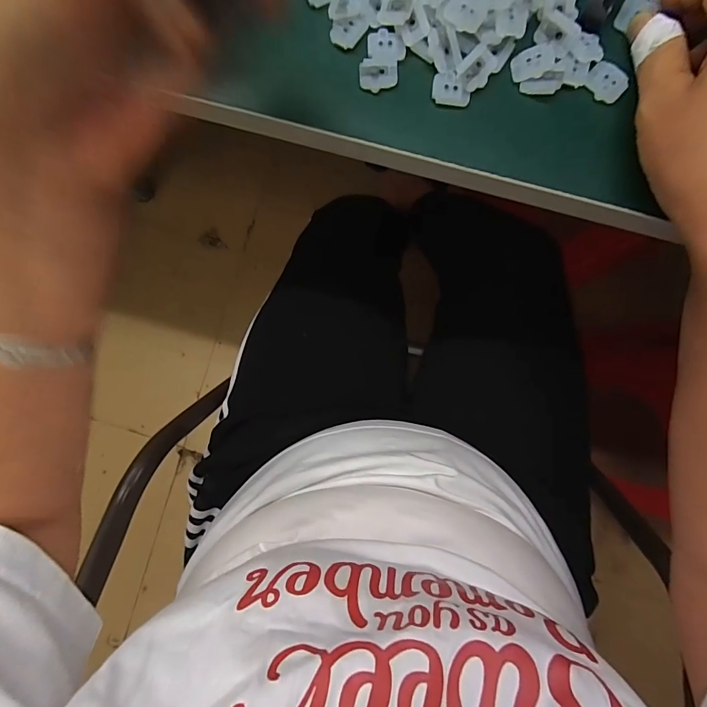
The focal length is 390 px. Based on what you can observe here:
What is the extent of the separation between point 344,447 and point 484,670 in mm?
212

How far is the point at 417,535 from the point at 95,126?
0.972ft

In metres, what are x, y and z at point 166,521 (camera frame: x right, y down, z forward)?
(-0.188, 0.168, 0.396)

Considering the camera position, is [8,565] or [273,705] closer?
[273,705]

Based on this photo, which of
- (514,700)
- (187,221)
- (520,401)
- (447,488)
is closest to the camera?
(514,700)

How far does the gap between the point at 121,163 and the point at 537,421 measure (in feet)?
1.699

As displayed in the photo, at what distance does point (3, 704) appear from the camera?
0.154 m

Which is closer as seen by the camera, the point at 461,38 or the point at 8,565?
the point at 8,565

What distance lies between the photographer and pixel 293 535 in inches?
11.60

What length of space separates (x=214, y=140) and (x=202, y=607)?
3.356ft

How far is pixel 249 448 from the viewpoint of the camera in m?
0.432

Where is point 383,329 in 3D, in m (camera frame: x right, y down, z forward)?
(0.038, -0.031, 0.501)

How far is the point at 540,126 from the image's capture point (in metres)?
0.227

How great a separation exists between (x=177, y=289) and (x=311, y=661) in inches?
38.80

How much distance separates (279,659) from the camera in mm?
176

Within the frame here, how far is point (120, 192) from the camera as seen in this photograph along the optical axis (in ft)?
0.530

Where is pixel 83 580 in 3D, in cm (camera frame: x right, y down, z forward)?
(-23.0, 19.3, 33.5)

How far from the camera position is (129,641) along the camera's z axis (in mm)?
200

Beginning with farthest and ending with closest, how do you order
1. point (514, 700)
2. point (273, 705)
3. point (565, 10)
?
point (565, 10) > point (514, 700) > point (273, 705)

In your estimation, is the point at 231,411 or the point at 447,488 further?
the point at 231,411

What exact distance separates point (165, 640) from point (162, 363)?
0.847 metres

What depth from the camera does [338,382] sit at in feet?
1.559

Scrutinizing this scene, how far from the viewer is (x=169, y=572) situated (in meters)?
0.393
